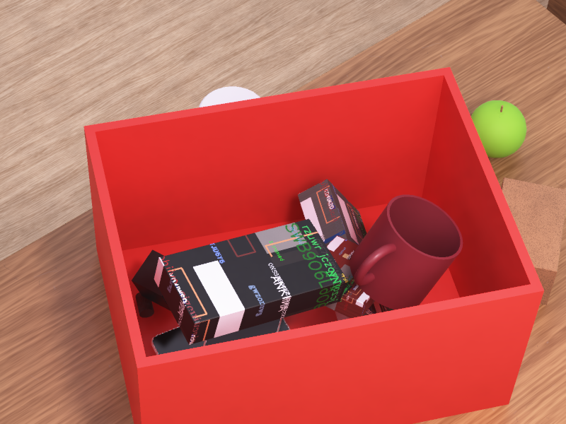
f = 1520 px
measured depth of point [105, 401]: 1.63 m
3D dist point [440, 190] to the box @ [249, 280]: 0.33 m
the mug @ [399, 262] camera depth: 1.52 m
the box @ [249, 280] depth estimate: 1.50 m
